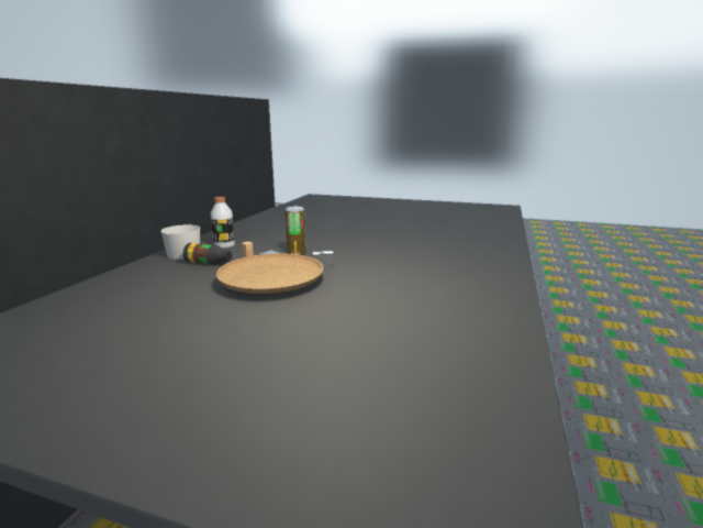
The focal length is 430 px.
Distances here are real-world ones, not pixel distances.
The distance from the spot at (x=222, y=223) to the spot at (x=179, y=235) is 14cm.
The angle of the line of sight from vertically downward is 71 deg.
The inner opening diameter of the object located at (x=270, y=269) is 24cm.
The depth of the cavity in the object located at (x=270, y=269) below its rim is 2cm.
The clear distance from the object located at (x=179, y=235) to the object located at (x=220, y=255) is 2cm.
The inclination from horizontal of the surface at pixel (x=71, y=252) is 90 deg.
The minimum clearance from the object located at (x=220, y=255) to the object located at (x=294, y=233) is 15cm.
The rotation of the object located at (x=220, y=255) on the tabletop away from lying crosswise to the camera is 17 deg.
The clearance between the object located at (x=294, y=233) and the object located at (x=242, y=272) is 6cm.
